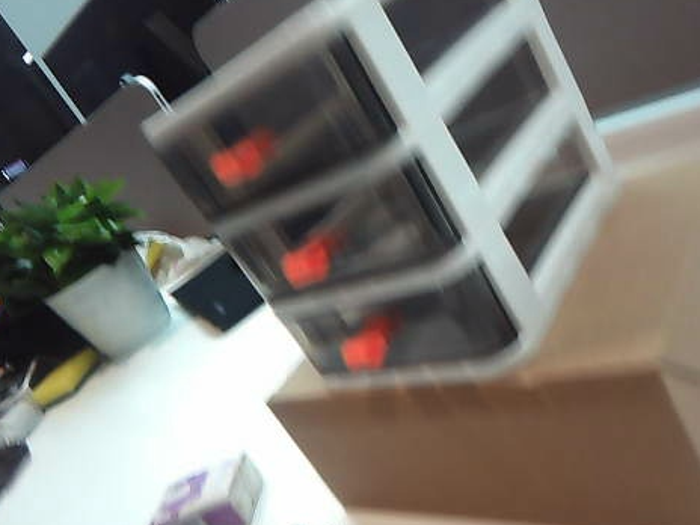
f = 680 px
what depth is the potted plant at x=67, y=257 at
(in mm) No need to be exact.
969 mm
Estimate how far from the lens pixel x=326, y=157 is. (in mm) No need to be exact.
281 mm
Pixel x=104, y=347 — depth (mm)? No need to be exact.
1091 mm
